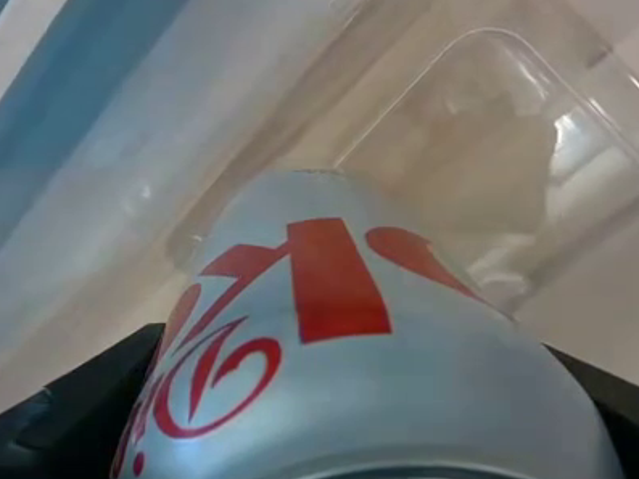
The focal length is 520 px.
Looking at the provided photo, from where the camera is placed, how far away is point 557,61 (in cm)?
15.2

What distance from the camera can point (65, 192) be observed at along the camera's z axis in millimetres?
174

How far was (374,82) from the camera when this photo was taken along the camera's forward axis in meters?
0.157

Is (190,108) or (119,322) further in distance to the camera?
(119,322)

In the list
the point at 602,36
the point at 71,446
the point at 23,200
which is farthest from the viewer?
the point at 23,200

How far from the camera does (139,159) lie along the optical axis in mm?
169

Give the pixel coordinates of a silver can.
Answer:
[359,383]

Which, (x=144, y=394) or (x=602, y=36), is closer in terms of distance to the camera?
(x=144, y=394)

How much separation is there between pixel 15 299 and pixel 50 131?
68 millimetres

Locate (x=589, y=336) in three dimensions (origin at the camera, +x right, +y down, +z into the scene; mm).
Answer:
(89, 32, 176)

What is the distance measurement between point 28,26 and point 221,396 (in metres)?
0.152

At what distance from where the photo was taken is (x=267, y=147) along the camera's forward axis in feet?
0.541

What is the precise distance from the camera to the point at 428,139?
161 mm

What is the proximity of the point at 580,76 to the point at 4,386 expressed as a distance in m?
0.234

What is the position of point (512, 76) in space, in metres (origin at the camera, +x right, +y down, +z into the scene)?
(0.055, -0.046, 0.154)

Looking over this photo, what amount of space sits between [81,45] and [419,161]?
111mm

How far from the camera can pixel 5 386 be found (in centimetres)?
20.2

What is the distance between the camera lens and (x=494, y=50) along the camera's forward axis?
152 mm
